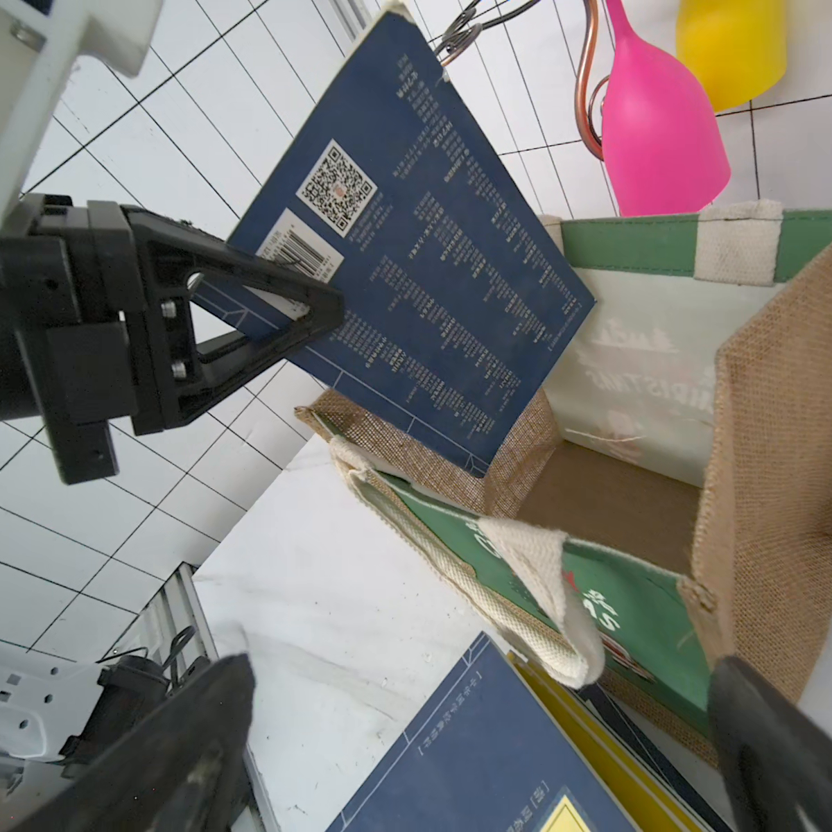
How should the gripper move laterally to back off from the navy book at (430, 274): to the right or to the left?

right

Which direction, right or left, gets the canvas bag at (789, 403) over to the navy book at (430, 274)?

left

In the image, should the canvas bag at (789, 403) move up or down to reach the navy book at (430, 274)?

up

